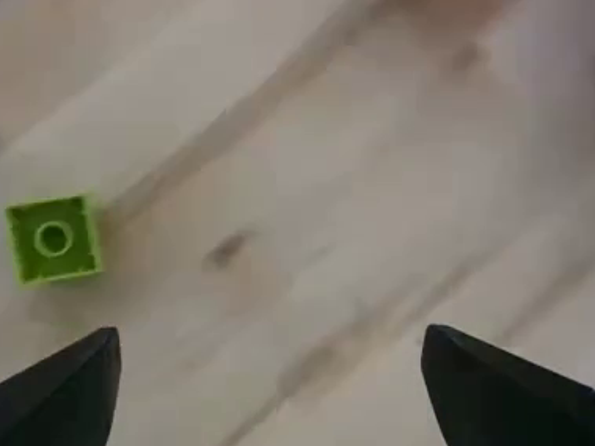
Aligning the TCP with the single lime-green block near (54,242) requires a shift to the left.
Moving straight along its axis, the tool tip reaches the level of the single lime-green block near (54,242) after 0.092 m.
